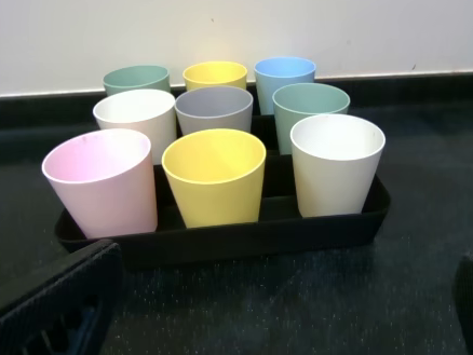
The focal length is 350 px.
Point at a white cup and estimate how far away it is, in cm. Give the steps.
Location: (338, 140)
Endpoints: (336, 114), (344, 213)
Span in the image = sqrt((344 - 336)^2 + (213 - 114)^2) = 99 px
Physical span: about 8.5 cm
Distance from the camera = focal length * physical span / span in the image = 350 * 8.5 / 99 = 30.1 cm
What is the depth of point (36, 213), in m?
0.34
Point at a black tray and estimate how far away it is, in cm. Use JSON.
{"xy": [283, 232], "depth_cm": 27.0}
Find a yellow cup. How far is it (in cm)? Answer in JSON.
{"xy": [214, 160], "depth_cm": 30.1}
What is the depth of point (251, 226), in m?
0.26
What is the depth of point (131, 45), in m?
0.44
